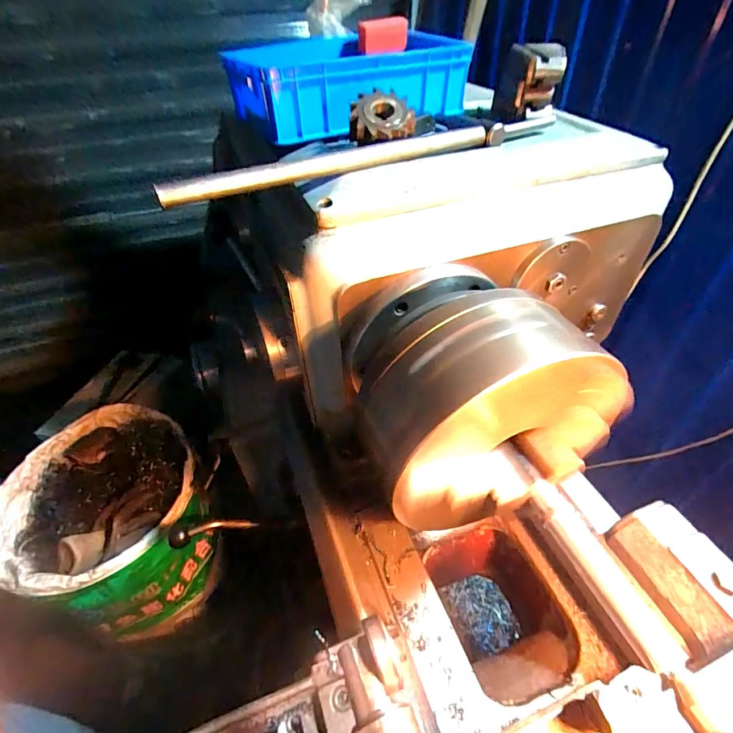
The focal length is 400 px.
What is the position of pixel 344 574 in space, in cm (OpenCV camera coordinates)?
(-2.7, 25.2, 48.8)

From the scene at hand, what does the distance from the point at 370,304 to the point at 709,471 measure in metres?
0.98

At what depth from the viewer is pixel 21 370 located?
75.55 inches

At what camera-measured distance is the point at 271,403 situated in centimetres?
70.7

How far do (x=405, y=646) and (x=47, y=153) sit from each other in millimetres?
1862

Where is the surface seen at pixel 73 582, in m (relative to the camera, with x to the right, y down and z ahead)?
(-0.519, 0.383, 0.715)

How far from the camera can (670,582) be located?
450 mm

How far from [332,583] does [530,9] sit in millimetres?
1355

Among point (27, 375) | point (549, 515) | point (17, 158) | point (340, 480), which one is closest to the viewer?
point (549, 515)

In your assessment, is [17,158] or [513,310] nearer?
[513,310]

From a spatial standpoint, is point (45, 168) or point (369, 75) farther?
point (45, 168)

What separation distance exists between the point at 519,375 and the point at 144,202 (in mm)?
1659

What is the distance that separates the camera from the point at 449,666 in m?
0.43

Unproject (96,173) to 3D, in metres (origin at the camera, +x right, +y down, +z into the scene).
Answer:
(-0.985, -0.703, 1.472)

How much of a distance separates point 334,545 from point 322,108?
1.784ft

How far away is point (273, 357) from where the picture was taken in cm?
56.2

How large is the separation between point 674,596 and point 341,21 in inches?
36.33

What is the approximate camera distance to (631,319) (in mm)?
1044

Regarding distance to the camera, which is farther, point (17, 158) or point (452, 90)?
point (17, 158)

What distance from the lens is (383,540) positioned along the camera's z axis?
530 millimetres

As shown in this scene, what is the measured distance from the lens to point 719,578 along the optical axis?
428 mm

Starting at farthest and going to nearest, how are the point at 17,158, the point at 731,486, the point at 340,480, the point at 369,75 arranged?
1. the point at 17,158
2. the point at 731,486
3. the point at 340,480
4. the point at 369,75

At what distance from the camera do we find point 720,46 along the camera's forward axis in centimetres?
82.9
